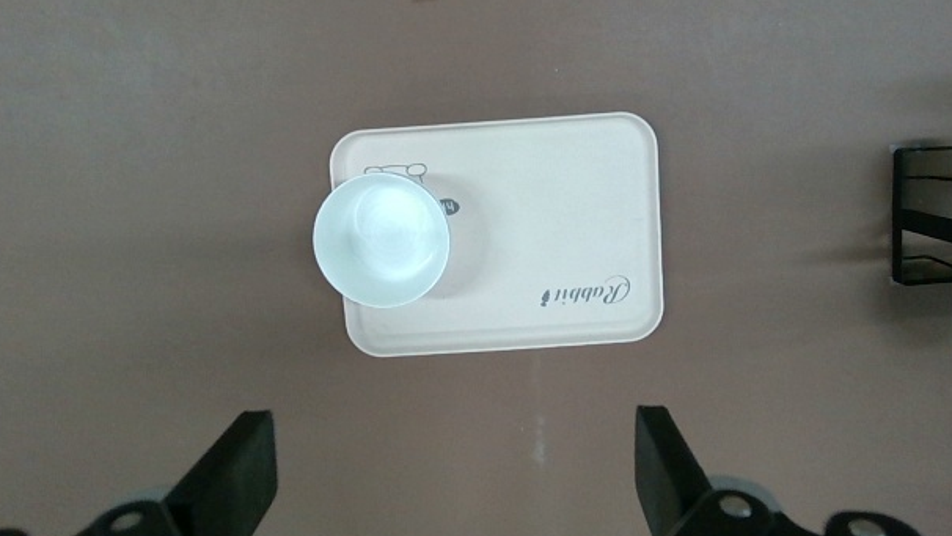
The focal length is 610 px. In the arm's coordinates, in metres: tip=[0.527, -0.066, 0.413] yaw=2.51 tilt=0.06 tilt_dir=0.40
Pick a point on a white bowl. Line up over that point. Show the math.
White bowl: at (382, 230)
Going straight down, the gripper lands at: (499, 194)
Gap right in the picture ≈ -0.110 m
Gap up in the picture ≈ -0.029 m
Picture right, in the arm's axes = (cos(yaw), sin(yaw)) = (cos(2.51), sin(2.51)) = (-0.807, 0.590)
Picture up, in the arm's axes = (-sin(yaw), cos(yaw)) = (-0.590, -0.807)
Move = gap right × picture right + gap up × picture up = -0.110 × (-0.807, 0.590) + (-0.029) × (-0.590, -0.807) = (0.106, -0.041) m
Target = tip + move = (0.527, -0.066) + (0.106, -0.041) = (0.633, -0.107) m
Length of the move = √(0.106² + (-0.041)²) = 0.114 m
Already lined up (within 0.02 m)? 0.114 ≥ 0.02, so no
